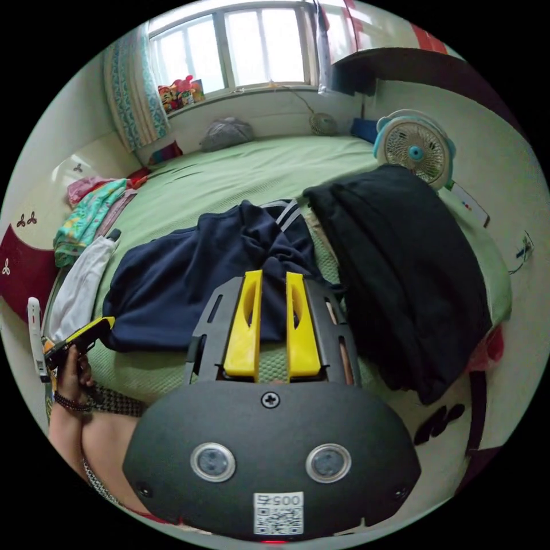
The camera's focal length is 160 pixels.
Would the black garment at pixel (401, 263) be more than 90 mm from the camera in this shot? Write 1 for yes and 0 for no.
1
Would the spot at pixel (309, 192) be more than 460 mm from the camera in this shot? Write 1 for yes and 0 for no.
0
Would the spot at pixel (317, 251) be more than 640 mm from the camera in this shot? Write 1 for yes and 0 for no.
0
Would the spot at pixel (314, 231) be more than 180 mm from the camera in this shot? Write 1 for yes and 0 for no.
1
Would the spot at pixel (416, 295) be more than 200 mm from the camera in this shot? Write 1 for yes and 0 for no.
0
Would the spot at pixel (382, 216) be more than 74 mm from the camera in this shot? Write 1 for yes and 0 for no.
1
